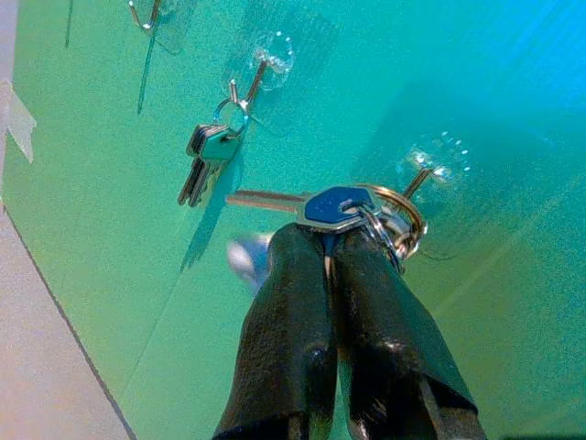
Distance (point (210, 284), the blue-headed key at (334, 206)) - 13.8 centimetres
shallower of point (462, 112) and the blue-headed key at (334, 206) - the blue-headed key at (334, 206)
point (188, 177) → point (462, 112) length - 13.3 centimetres
farther item, point (291, 326) vs point (210, 284) - point (210, 284)
depth of point (573, 179) - 10.5 centimetres
